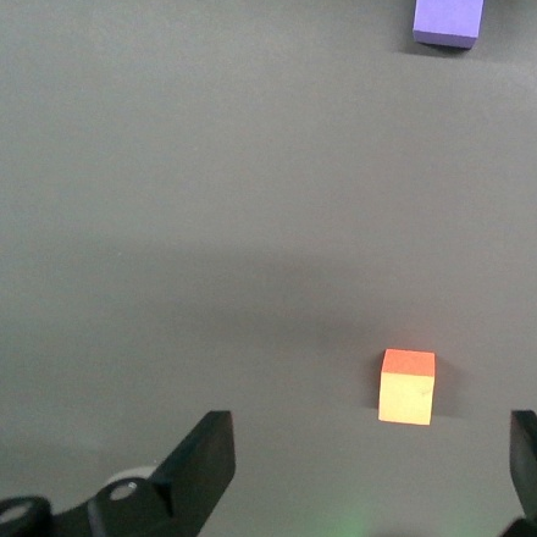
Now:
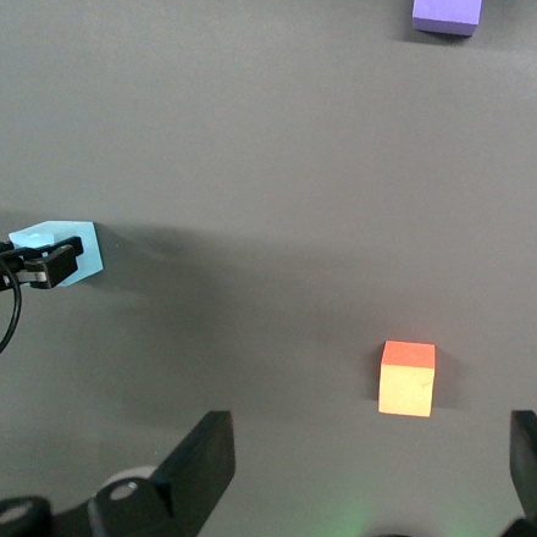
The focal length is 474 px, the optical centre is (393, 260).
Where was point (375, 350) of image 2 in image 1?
[375, 359]
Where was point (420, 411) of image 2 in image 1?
[420, 420]
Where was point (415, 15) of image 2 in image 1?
[416, 28]
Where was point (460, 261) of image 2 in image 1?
[460, 270]
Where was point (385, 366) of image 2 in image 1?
[385, 375]
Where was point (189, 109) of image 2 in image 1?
[192, 119]
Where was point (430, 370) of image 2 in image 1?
[430, 378]
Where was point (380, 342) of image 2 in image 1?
[380, 350]
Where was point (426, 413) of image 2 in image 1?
[426, 421]
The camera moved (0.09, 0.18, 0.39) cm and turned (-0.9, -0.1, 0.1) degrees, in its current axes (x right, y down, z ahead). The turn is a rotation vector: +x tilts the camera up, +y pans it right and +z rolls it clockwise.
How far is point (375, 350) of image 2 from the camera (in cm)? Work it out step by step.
Match in image 1: (375, 359)
Lens distortion: small
Without the rotation = (375, 359) rotated by (0.9, 0.1, -0.1) degrees = (376, 351)
Parallax in x = 376 - 375 = 1 px, too small to triangulate
Depth by eye ≈ 58.7 cm
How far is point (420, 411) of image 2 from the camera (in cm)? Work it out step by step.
Match in image 1: (420, 420)
Lens distortion: small
Without the rotation = (420, 420) rotated by (0.9, 0.1, -0.1) degrees = (421, 412)
Parallax in x = 421 - 420 = 1 px, too small to triangulate
Depth by eye ≈ 53.9 cm
